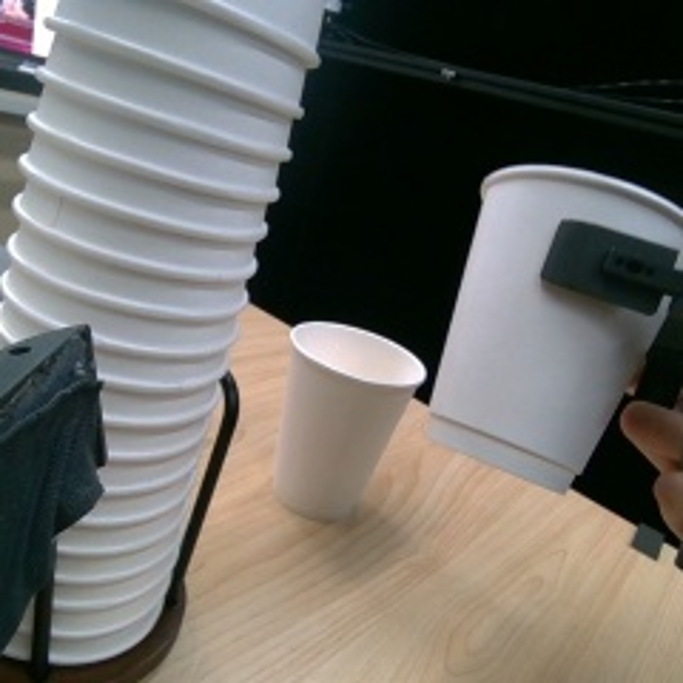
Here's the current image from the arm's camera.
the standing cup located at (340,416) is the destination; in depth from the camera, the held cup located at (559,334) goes farther
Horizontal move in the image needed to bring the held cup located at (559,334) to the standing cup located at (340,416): left.
